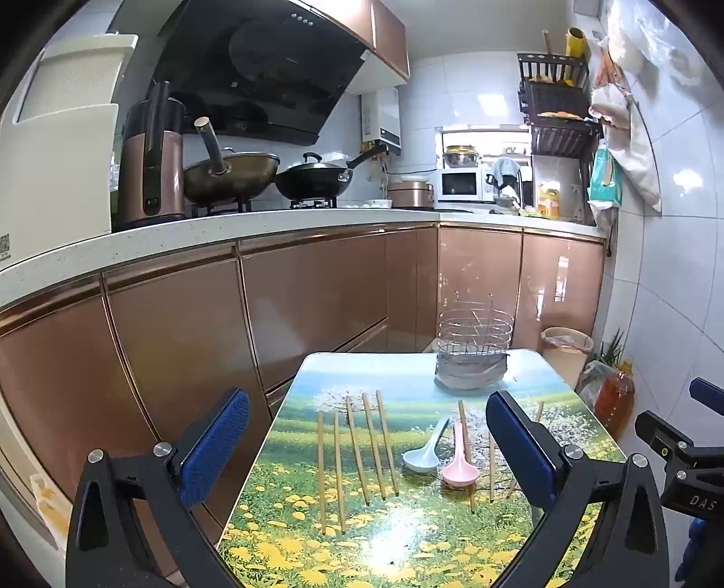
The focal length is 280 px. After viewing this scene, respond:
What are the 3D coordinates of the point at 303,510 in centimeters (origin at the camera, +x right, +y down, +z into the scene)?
(-7.9, 25.1, 27.2)

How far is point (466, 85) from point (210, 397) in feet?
7.528

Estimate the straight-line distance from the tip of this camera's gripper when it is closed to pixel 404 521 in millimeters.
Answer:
257

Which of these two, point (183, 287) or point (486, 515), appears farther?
point (183, 287)

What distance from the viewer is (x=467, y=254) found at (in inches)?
53.63

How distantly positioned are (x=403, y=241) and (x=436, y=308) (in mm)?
612

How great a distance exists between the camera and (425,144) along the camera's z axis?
177.4 centimetres

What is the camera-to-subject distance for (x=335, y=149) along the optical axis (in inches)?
56.39

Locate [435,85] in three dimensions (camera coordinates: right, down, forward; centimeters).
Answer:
(50.7, -167.5, 155.8)

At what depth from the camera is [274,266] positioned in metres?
0.549

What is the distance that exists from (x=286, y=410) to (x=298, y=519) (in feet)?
0.744

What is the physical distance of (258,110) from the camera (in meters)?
0.843

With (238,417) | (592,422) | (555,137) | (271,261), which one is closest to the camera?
(238,417)

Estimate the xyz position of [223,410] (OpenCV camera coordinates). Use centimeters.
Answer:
(-5.5, 3.9, 9.1)

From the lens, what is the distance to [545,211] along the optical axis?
1438 millimetres

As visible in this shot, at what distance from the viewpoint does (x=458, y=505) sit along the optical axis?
27.2 cm

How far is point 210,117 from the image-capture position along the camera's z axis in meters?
0.715

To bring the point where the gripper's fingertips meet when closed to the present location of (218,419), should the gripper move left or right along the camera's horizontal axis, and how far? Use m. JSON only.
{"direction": "left", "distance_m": 0.055}

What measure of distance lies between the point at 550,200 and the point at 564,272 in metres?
0.617

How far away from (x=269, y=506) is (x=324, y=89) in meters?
1.411

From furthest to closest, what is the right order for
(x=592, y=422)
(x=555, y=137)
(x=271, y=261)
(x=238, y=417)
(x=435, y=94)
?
1. (x=435, y=94)
2. (x=555, y=137)
3. (x=271, y=261)
4. (x=592, y=422)
5. (x=238, y=417)

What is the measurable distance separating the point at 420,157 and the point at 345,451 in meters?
2.008

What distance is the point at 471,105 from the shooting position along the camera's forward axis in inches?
59.37

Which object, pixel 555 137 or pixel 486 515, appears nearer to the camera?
pixel 486 515

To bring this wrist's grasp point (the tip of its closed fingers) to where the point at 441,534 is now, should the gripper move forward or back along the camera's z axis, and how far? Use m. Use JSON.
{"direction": "forward", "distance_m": 0.104}

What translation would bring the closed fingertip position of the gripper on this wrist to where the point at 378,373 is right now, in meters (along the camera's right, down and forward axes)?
(0.025, 0.105, 0.461)

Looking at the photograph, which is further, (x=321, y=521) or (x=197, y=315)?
(x=197, y=315)
